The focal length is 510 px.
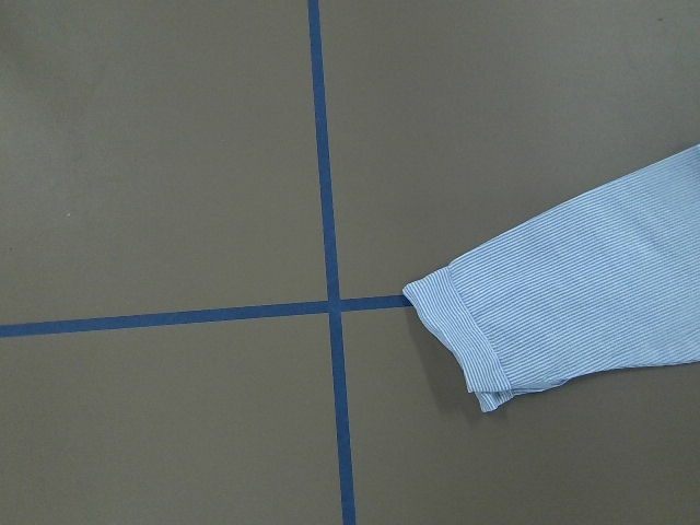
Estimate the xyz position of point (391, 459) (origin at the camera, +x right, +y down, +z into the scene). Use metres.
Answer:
(0.031, 0.149, 0.390)

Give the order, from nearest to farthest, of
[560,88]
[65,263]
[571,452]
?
1. [571,452]
2. [65,263]
3. [560,88]

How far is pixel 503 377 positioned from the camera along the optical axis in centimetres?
38.9

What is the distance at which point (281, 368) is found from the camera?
403 mm

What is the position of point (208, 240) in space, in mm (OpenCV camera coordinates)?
(-118, -21, 422)

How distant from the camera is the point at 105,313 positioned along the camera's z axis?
16.18 inches

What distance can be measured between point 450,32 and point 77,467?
477 millimetres

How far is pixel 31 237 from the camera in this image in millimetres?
423

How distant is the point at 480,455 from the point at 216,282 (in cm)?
24.9

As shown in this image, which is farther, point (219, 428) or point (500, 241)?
point (500, 241)

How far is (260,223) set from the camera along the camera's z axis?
1.393 ft

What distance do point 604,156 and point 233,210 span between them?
319 mm

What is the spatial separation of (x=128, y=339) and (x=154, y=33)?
0.27 meters

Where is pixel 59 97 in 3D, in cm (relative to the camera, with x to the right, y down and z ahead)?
(-25.6, -14.8, 44.6)

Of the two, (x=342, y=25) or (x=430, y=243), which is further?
(x=342, y=25)

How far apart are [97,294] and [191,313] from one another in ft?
0.26

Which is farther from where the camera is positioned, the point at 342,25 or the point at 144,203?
the point at 342,25

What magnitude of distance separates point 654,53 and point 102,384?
549 mm

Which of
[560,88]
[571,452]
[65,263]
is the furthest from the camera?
[560,88]

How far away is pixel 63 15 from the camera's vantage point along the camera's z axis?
460 millimetres

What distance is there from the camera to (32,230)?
42.4 cm

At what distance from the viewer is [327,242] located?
0.42 meters

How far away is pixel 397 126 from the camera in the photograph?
440 mm
